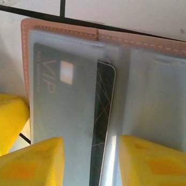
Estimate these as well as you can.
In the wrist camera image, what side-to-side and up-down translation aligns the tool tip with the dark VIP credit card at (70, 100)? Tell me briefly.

You'd go 1.0 cm to the left and 1.0 cm up.

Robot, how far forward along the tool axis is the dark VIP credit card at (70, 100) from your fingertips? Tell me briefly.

Around 2.3 cm to go.

